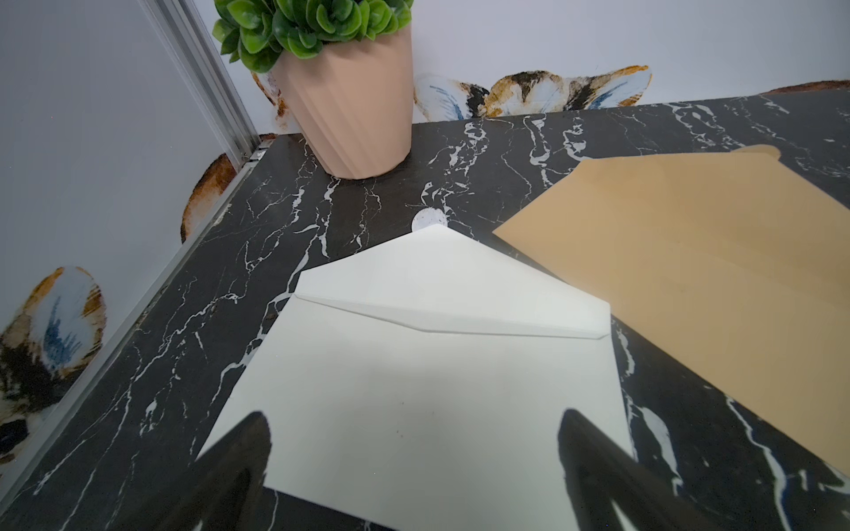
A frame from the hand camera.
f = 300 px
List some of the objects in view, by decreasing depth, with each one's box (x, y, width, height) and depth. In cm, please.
potted green plant: [212, 0, 201, 179]; 22.8 cm
white envelope: [203, 226, 428, 304]; 17.4 cm

